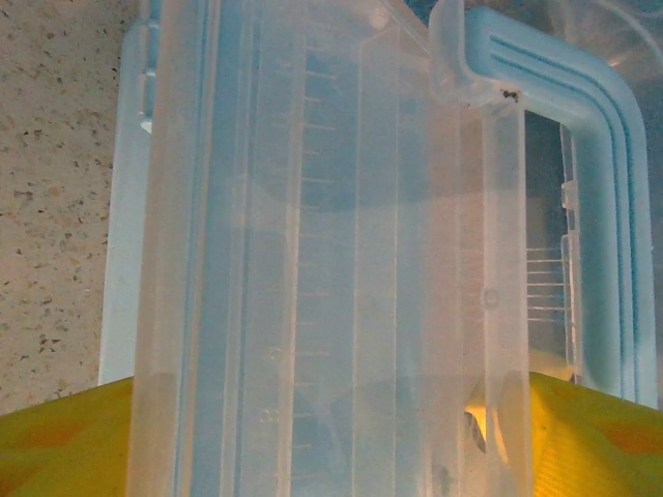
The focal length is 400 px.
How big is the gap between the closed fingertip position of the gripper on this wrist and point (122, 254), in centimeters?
12.8

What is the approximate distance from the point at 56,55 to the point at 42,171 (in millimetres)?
48

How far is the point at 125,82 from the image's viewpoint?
179mm

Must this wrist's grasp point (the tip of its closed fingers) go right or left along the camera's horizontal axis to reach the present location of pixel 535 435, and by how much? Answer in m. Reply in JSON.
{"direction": "right", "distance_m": 0.037}

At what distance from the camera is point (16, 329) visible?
0.476ft

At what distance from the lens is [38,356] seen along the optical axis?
150mm

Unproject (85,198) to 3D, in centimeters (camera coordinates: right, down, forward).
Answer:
(-10.2, -2.1, 16.6)

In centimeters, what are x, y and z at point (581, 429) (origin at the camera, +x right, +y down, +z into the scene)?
(4.1, 3.0, 6.5)

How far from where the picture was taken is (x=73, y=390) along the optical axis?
159 mm

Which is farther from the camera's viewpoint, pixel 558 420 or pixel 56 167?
pixel 56 167

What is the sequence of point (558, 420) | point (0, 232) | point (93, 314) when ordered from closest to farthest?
1. point (558, 420)
2. point (0, 232)
3. point (93, 314)

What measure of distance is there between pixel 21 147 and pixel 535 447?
0.612 feet

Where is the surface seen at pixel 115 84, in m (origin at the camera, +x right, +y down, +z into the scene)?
(-0.096, -0.073, 0.178)

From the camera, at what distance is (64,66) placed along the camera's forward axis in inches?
6.37

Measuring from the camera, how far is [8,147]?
146mm

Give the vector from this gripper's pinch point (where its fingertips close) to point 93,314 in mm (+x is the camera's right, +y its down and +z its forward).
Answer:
(-100, -7, 73)

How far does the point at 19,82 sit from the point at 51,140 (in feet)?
0.073

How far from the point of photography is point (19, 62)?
5.90 inches

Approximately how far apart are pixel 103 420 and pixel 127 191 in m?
0.135

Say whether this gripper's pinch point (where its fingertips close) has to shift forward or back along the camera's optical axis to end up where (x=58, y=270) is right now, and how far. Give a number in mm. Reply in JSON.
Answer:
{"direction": "forward", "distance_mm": 64}

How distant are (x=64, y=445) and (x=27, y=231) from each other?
120 millimetres

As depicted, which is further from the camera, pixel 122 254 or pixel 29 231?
pixel 122 254

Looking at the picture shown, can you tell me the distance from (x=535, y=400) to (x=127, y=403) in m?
0.077

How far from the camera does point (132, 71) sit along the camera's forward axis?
0.179 meters

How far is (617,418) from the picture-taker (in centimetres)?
6.9

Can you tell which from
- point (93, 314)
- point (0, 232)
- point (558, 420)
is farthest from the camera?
point (93, 314)
